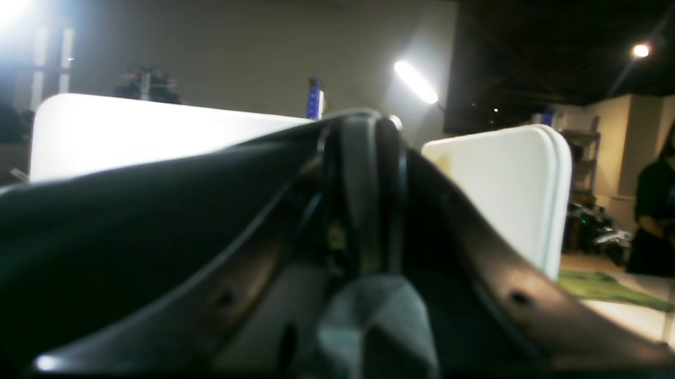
Input: please estimate depth for the spot at pixel [234, 90]
(in m) No need to be exact.
Output: 3.1
Input: Which lies at the greater depth: the spot at pixel [627, 136] or the spot at pixel [539, 15]?
Output: spot at pixel [627, 136]
Input: Depth check: which is nearer the camera, the spot at pixel [193, 116] or the spot at pixel [232, 101]?
Output: spot at pixel [193, 116]
Input: Could you estimate how far the spot at pixel [257, 66] is from the camera, in m? No need to be exact.
Output: 3.1
Input: In this picture, how far from the camera is the spot at pixel [594, 105], in m? No need to be exact.
Output: 4.6
